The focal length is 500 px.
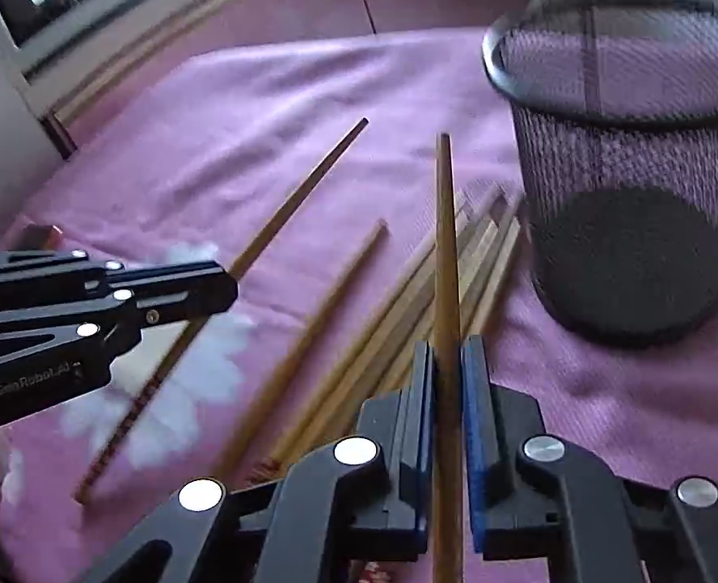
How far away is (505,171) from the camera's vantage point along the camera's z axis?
0.735 ft

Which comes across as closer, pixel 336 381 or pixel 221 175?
pixel 336 381

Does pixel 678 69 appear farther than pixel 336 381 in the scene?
No

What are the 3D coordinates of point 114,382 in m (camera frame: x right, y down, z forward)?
(-0.124, 0.047, 0.225)

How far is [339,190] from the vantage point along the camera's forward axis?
258mm

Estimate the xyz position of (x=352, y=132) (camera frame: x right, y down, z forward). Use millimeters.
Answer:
(-6, -94, 286)

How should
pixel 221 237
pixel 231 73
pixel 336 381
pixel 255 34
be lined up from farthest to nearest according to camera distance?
pixel 255 34
pixel 231 73
pixel 221 237
pixel 336 381

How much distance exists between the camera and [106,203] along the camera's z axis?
352 mm

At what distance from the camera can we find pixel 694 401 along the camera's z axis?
12.8 cm

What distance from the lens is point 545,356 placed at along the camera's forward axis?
160mm

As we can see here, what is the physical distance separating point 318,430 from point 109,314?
3.12 inches

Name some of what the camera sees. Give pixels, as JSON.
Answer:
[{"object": "black mesh cup", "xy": [635, 168]}]

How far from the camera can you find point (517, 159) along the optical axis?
22.7cm

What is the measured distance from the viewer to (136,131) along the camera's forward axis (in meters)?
0.42

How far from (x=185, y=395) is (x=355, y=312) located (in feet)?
0.28

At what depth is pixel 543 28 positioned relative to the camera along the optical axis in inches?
5.22

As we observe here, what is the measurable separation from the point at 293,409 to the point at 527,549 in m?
0.13

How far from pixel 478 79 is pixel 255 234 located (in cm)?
16.2
